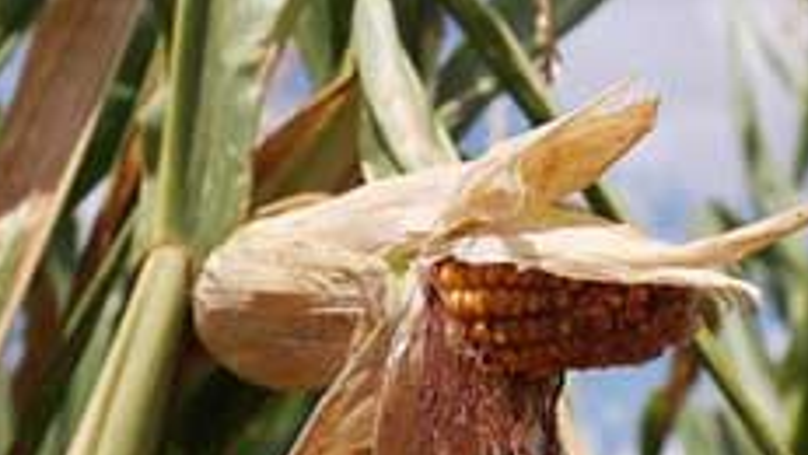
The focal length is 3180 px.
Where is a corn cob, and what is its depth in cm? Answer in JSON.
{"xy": [557, 320], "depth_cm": 120.7}
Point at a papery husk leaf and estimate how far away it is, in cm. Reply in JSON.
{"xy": [334, 435], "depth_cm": 124.6}
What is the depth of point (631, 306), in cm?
120.2
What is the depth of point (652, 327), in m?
1.209
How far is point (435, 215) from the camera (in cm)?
120.8
